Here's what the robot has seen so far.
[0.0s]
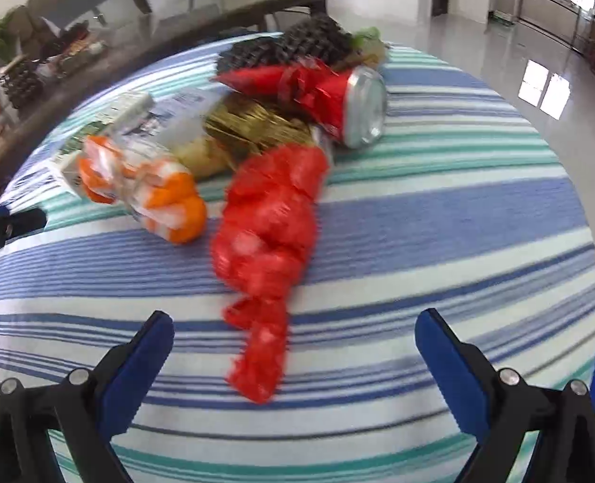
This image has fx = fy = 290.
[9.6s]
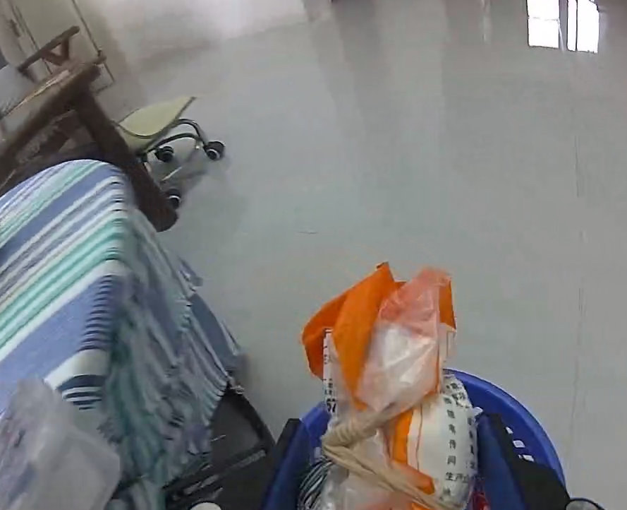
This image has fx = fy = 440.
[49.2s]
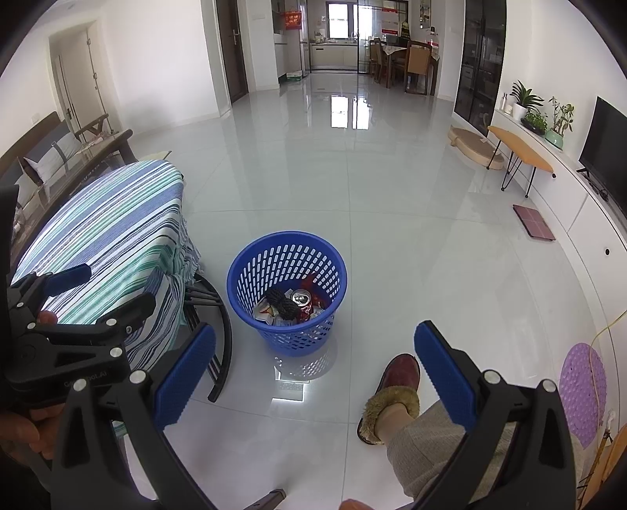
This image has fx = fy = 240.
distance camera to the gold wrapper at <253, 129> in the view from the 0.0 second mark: 173 millimeters
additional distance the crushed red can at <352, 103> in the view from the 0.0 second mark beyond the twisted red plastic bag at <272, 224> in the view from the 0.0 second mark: 37 millimeters
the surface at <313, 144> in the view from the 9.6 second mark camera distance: 1212 millimeters
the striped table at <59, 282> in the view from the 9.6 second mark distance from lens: 279 millimeters
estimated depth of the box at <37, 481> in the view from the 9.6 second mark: 140 millimeters
